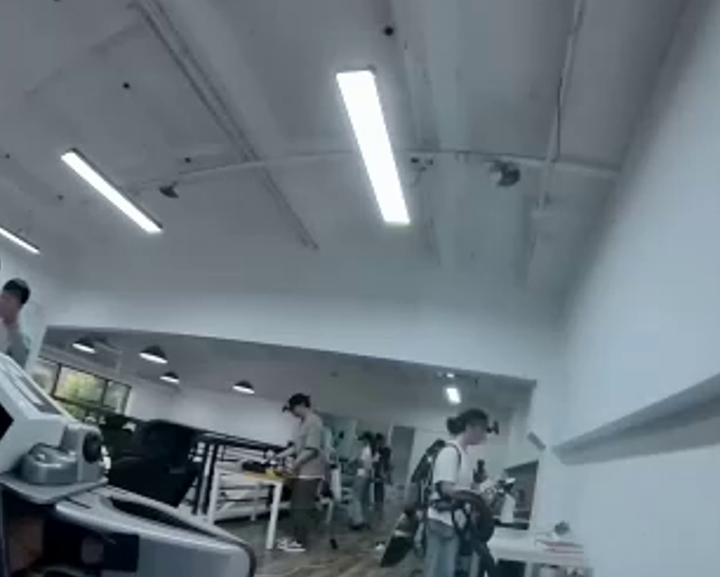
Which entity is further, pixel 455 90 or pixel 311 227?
pixel 311 227

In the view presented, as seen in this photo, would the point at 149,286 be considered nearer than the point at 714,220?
No

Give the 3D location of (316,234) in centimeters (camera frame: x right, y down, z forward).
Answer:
(-44.6, -55.5, 392.1)

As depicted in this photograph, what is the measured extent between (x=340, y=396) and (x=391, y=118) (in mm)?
3373

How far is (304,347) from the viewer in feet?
11.20

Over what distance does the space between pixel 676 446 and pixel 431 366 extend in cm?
223.3

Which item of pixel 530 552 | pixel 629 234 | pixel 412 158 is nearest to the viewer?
pixel 530 552

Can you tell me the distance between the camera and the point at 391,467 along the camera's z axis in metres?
4.02

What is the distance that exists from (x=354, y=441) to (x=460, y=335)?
212.4cm

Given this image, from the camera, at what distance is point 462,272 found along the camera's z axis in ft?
11.42

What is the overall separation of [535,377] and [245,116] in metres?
3.10

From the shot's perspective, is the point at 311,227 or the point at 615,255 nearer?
the point at 615,255

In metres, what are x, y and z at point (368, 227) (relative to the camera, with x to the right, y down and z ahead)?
(0.071, -0.585, 3.610)

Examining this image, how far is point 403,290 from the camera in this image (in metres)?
3.50

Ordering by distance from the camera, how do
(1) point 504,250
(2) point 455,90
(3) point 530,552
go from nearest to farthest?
(3) point 530,552 < (2) point 455,90 < (1) point 504,250

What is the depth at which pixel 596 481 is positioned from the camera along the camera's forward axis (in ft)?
5.11

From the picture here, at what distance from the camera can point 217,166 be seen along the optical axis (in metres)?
3.31

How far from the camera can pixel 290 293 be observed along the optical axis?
3.78m

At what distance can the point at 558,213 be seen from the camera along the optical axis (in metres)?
2.49

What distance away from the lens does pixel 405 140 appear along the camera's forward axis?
8.538 ft

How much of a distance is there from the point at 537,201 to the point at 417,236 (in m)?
1.26

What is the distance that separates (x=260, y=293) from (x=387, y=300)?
133.2 centimetres

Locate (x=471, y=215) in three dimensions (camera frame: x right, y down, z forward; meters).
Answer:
(0.892, -0.636, 2.972)
